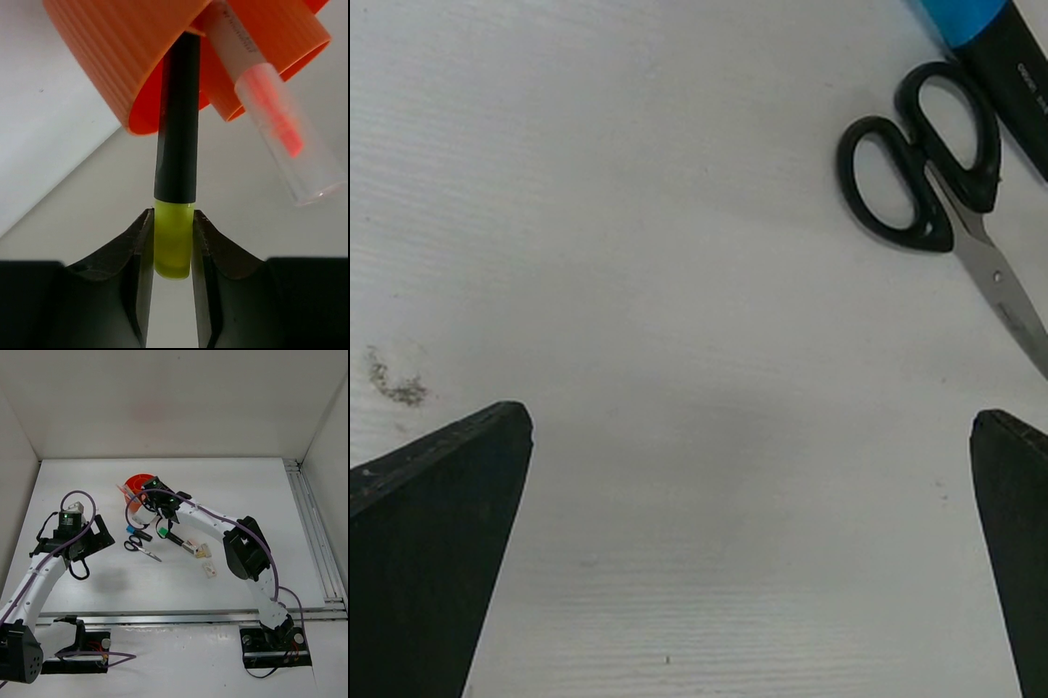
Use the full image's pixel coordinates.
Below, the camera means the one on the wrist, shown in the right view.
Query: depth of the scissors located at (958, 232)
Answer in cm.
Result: 26.8 centimeters
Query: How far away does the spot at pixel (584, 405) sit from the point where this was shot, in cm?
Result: 25.3 centimeters
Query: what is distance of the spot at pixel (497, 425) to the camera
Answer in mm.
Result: 139 millimeters
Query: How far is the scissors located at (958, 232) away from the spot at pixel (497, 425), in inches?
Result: 7.7 inches
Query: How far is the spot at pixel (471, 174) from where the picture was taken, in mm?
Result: 225 millimeters
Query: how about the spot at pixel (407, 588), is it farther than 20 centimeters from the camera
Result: no
